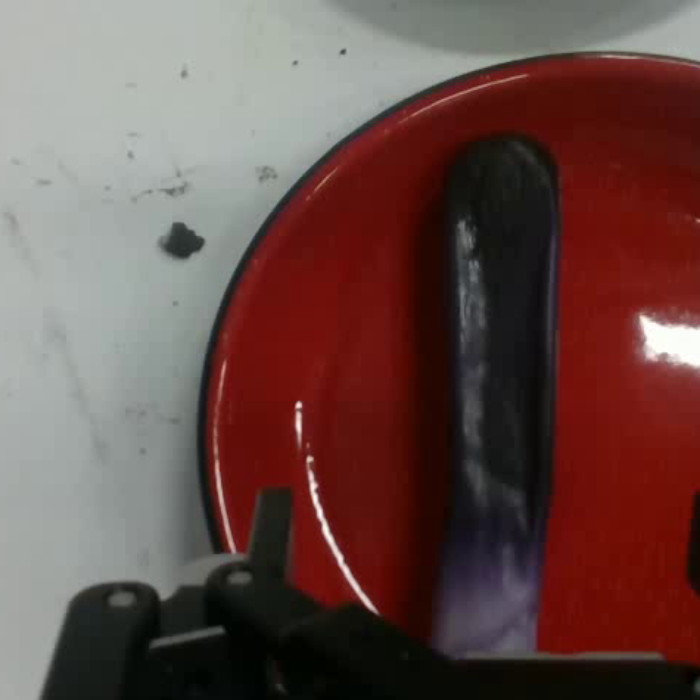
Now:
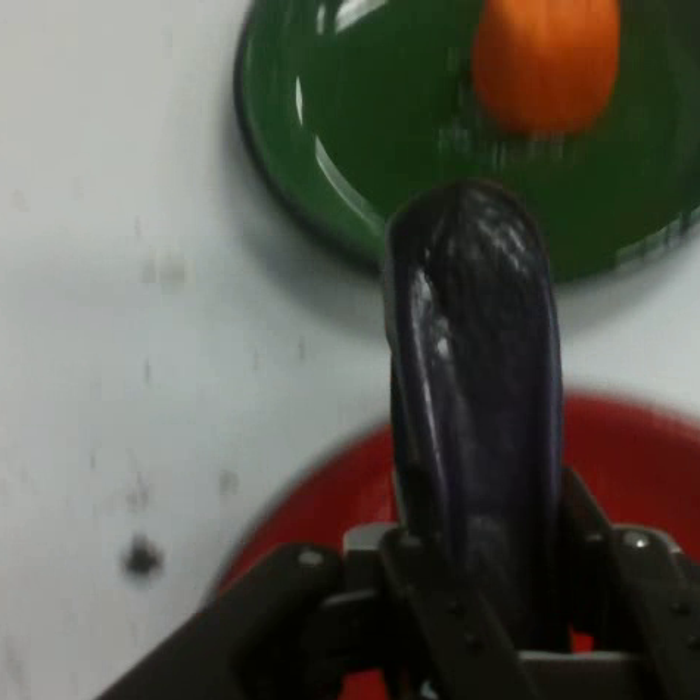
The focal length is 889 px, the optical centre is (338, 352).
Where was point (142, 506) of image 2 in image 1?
[180, 195]
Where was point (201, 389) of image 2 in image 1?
[237, 86]
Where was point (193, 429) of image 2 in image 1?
[230, 124]
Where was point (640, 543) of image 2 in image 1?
on the gripper
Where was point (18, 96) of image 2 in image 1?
out of view
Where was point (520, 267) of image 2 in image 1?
moved
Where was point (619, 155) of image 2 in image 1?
out of view
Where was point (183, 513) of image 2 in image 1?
[220, 202]
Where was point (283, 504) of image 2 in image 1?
[321, 162]
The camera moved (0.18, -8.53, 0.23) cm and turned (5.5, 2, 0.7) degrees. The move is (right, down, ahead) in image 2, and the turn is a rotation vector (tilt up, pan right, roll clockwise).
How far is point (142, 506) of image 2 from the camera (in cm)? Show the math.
Same point in image 1: (180, 195)
Lens distortion: small
Without the rotation = (180, 195) rotated by (-5.5, -2, -0.7) degrees = (148, 283)
Disparity in y = 283 - 506 = -223 px
Pixels from centre = 283 - 352 = -69 px
Depth = (focal length * move down - pixels from centre * move ahead) / disparity = (889 * (-8.53) - (-69) * 0.23) / (-223) = (-7583.17 - (-15.87)) / (-223) = -7567.3 / (-223) = 33.9 cm
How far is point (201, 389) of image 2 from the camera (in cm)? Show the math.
Same point in image 1: (237, 86)
Lens distortion: small
Without the rotation = (237, 86) rotated by (-5.5, -2, -0.7) degrees = (205, 177)
Disparity in y = 177 - 389 = -212 px
Pixels from centre = 177 - 352 = -175 px
Depth = (focal length * move down - pixels from centre * move ahead) / disparity = (889 * (-8.53) - (-175) * 0.23) / (-212) = (-7583.17 - (-40.25)) / (-212) = -7542.92 / (-212) = 35.6 cm
